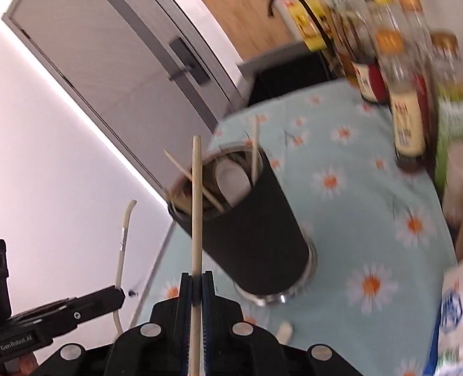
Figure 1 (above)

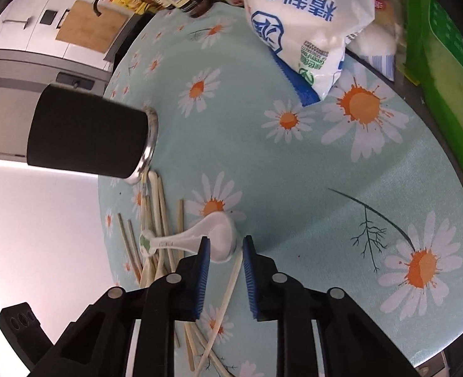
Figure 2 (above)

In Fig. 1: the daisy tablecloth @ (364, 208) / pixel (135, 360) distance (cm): 33.4
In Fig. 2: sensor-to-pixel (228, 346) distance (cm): 12.9
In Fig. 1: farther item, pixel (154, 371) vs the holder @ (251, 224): holder @ (251, 224)
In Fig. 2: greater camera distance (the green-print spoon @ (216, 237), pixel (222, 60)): pixel (222, 60)
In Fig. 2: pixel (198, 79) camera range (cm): 18.9
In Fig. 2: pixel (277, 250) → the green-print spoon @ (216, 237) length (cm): 4.5
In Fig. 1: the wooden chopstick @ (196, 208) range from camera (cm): 13.2
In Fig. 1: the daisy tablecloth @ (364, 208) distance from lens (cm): 31.5
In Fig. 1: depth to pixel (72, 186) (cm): 131.9
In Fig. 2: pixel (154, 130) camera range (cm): 22.5
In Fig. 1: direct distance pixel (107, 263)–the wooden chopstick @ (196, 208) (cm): 156.0
